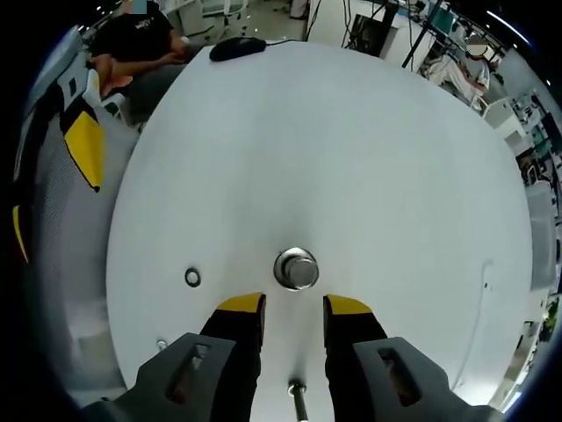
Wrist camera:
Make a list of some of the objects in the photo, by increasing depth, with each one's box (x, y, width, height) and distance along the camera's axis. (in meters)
1. metal cylinder: [273, 247, 46, 44]; 0.099 m
2. small metal nut: [184, 267, 17, 20]; 0.155 m

